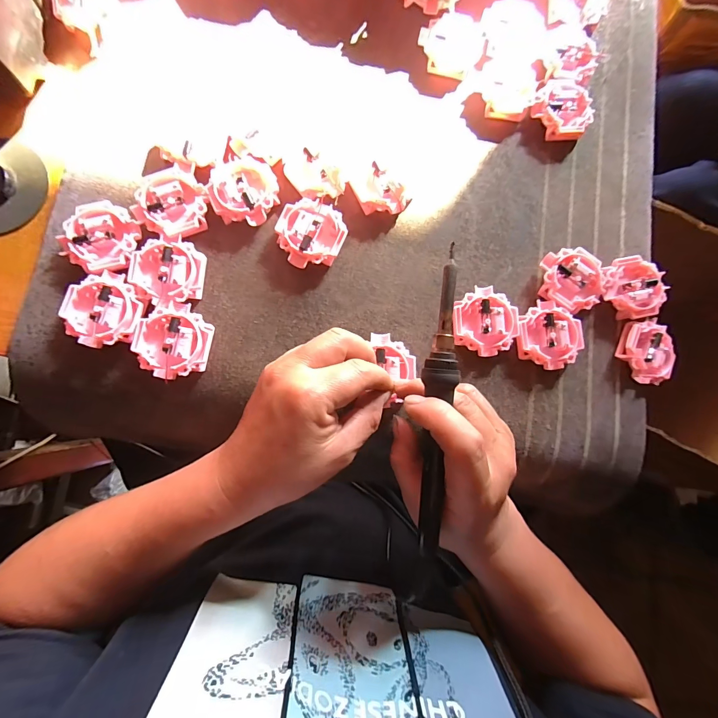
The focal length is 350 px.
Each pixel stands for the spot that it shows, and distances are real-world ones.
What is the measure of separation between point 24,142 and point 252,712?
1.413ft

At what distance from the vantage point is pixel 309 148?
0.929ft

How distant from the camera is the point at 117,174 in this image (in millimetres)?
286

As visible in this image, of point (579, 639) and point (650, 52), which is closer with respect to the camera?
point (579, 639)

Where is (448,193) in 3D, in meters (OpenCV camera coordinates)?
(0.077, -0.144, 0.304)

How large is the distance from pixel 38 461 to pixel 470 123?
72.9 centimetres

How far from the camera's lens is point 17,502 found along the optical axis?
69.2 cm

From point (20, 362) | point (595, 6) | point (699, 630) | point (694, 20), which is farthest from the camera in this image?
point (699, 630)

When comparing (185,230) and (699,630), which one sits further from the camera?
(699,630)

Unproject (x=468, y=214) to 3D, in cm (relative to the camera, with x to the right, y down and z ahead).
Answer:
(9.5, -12.5, 30.6)

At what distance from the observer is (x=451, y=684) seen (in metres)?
0.224

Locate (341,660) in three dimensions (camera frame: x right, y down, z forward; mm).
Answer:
(-11, 200, 232)

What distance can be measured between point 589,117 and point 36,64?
47.0 centimetres

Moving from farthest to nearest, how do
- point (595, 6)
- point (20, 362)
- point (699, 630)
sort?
1. point (699, 630)
2. point (595, 6)
3. point (20, 362)

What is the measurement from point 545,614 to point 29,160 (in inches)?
21.18

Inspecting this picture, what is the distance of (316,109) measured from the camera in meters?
0.304

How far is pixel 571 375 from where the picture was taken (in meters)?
0.293

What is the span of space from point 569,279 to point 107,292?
36.0 centimetres

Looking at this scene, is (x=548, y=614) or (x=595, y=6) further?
(x=595, y=6)

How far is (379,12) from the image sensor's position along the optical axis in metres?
0.326

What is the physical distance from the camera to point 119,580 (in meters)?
0.228

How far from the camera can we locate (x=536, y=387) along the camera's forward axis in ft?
0.944

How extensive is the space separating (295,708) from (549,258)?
0.353m
